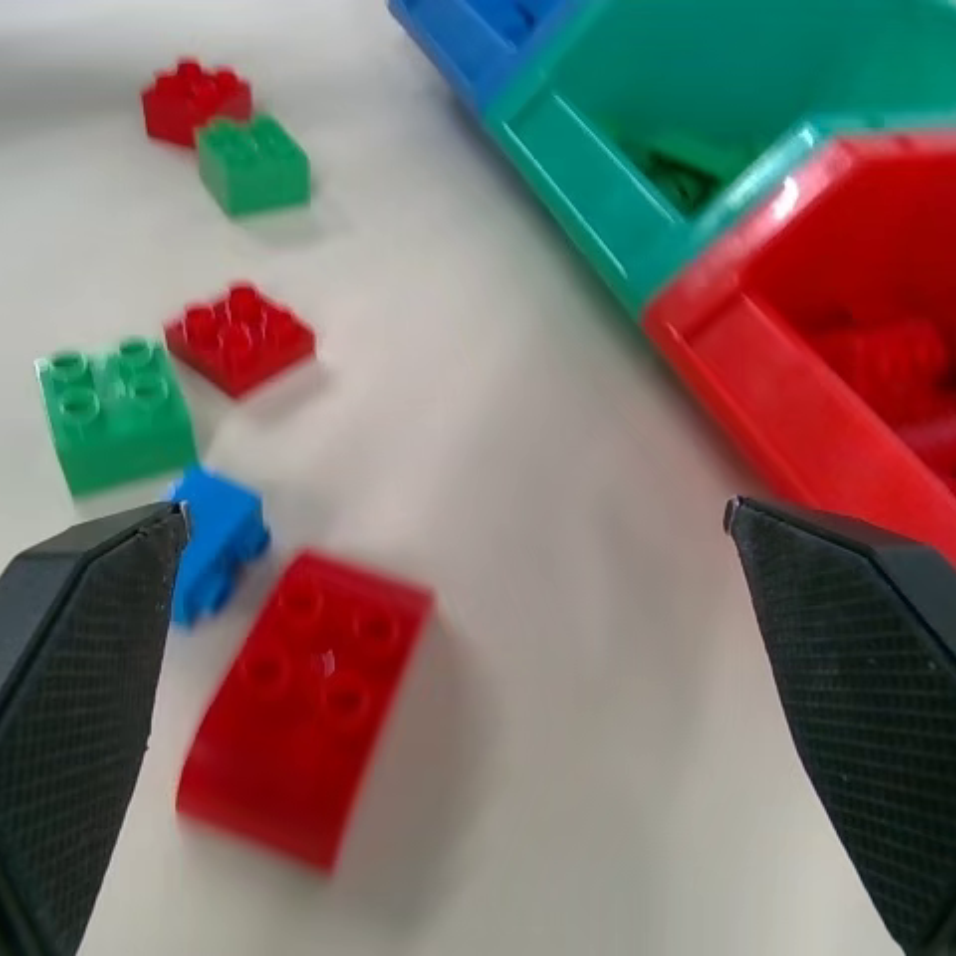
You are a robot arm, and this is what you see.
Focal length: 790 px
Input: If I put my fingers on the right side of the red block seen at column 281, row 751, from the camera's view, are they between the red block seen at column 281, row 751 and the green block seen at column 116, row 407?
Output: no
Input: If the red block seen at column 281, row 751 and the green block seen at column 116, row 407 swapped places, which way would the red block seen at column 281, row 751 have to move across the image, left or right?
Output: left
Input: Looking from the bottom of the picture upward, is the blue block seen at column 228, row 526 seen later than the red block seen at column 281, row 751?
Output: yes
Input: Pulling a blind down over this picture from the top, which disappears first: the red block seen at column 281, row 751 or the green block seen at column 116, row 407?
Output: the green block
